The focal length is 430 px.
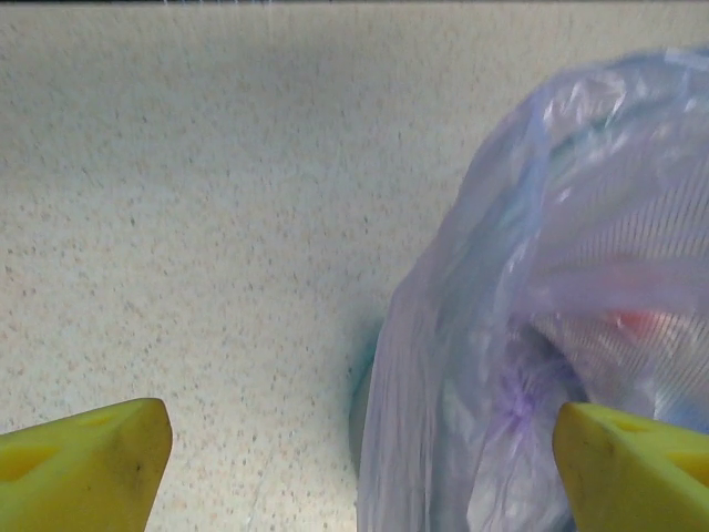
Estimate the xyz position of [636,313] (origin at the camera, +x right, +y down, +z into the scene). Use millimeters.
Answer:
(182, 31, 275)

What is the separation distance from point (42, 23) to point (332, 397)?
1.503 ft

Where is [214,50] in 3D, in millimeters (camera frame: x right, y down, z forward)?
(-145, -222, 443)

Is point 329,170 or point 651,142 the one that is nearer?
point 651,142

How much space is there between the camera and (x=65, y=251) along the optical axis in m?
0.366

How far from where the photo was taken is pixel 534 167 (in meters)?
0.111

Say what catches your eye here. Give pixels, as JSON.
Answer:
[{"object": "lavender bag", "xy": [554, 277]}]

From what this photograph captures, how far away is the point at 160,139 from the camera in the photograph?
0.406 meters

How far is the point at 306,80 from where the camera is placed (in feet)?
1.473

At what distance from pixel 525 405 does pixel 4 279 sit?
456 millimetres

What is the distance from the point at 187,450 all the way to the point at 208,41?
394 millimetres

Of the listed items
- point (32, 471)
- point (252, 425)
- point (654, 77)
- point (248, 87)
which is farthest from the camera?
point (248, 87)

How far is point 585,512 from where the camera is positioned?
0.266ft

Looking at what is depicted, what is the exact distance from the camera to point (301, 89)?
1.460ft

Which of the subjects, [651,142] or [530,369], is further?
[530,369]

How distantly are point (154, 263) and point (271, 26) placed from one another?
0.932 feet

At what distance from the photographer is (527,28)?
0.517 m

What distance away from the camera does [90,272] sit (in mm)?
364
